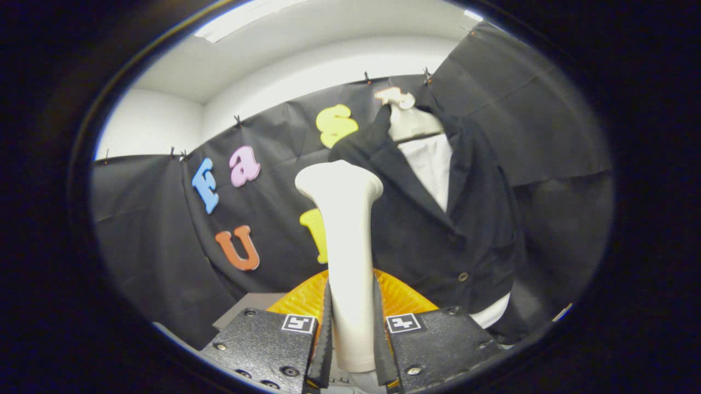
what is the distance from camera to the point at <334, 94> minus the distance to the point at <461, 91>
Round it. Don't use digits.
twenty-three centimetres
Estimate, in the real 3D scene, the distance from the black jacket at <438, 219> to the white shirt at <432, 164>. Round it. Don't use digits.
thirteen centimetres
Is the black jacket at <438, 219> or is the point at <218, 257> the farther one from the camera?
the point at <218, 257>
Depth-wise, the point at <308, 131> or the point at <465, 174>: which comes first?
the point at <465, 174>
